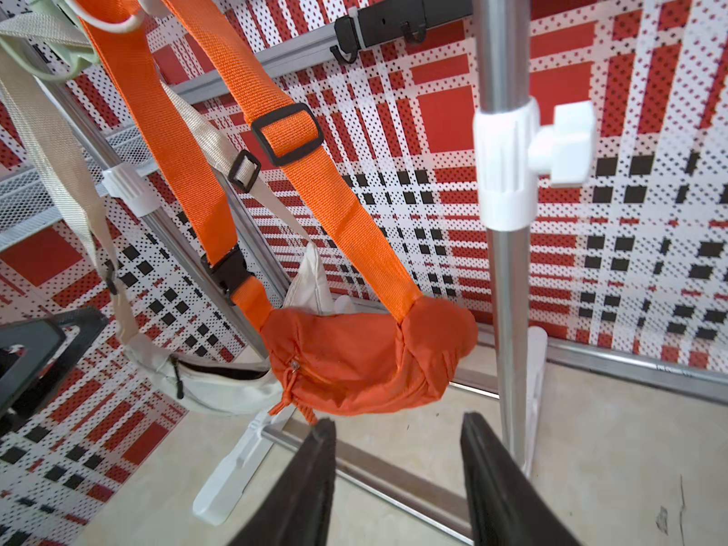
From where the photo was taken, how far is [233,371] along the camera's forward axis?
392 mm

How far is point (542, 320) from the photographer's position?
50.6 centimetres

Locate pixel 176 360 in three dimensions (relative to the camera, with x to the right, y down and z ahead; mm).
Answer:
(-206, 91, 366)

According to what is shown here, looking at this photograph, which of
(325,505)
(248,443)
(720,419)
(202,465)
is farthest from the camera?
(202,465)

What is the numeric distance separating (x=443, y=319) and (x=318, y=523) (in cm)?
20.0

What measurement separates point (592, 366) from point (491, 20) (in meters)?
0.492

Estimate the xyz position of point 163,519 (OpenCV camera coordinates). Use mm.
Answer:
(-303, 351, 508)

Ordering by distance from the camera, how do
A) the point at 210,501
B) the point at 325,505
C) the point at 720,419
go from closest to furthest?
the point at 325,505, the point at 720,419, the point at 210,501

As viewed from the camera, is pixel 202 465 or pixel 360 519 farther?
pixel 202 465

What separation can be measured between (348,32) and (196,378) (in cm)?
38.9

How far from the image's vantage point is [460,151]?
15.19 inches

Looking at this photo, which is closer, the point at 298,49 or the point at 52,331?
the point at 52,331

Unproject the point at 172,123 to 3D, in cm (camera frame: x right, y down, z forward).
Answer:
(-15.3, -11.3, 26.4)

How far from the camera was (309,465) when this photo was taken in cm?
7.5

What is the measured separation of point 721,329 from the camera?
0.351 m

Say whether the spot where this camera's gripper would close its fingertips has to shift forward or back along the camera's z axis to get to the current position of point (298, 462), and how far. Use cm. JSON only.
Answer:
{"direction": "back", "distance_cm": 1.9}

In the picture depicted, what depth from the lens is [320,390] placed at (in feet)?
1.153

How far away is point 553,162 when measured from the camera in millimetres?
116

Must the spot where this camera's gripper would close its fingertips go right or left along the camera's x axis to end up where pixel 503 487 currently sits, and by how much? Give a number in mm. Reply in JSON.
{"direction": "right", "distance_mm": 19}

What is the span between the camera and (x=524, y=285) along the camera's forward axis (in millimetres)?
171

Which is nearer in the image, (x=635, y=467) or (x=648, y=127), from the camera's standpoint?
(x=648, y=127)

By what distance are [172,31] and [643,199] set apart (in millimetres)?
694

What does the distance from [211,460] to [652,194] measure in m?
0.727

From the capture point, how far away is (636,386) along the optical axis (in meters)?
0.383

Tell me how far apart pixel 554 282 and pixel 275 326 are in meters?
0.409

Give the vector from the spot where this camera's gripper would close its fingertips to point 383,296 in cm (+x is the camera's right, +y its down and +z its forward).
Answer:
(0.6, -3.2, 14.9)

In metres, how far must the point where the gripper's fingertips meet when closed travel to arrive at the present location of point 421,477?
0.381
